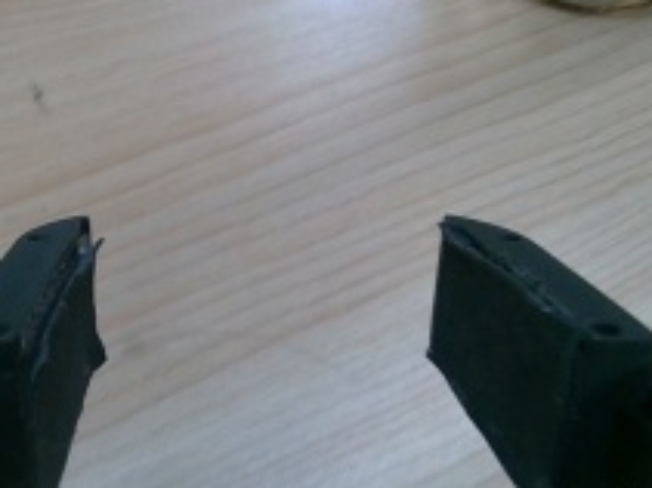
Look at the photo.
Which is more close to camera, pixel column 622, row 427 or pixel column 332, row 152? Return JSON.
=> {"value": "pixel column 622, row 427"}
Measure the straight-line distance from pixel column 295, row 257 to pixel column 526, row 47. [cm] A rough figure will do. Return JSON.
=> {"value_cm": 12}
Which one is more distant from the lens: pixel column 526, row 47 or pixel column 295, row 257? Return JSON.
=> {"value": "pixel column 526, row 47"}
How far does pixel column 622, row 427 sit from pixel column 180, row 183 (cm)? A rough figure will do. Return JSON.
=> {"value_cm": 14}
